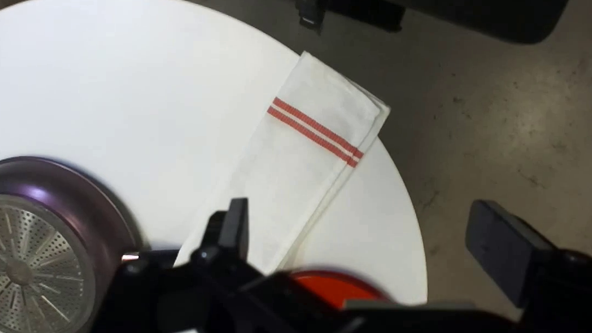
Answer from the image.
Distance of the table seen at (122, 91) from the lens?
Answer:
54.3 cm
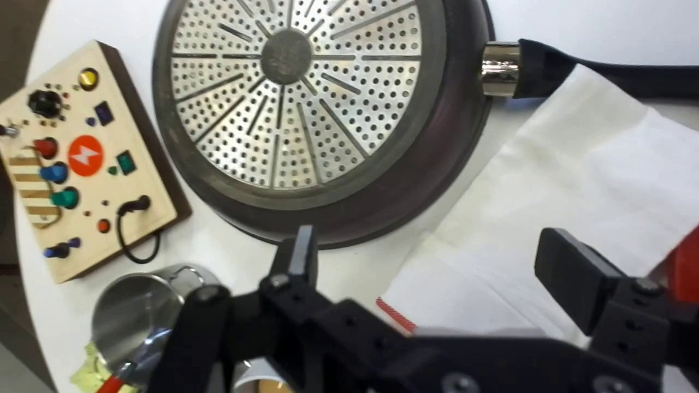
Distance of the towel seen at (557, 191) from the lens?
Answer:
32.5 cm
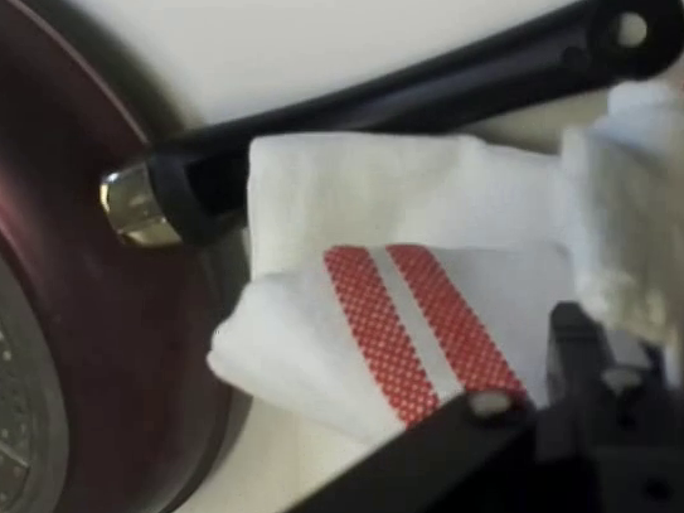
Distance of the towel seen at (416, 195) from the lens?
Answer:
31.7 cm
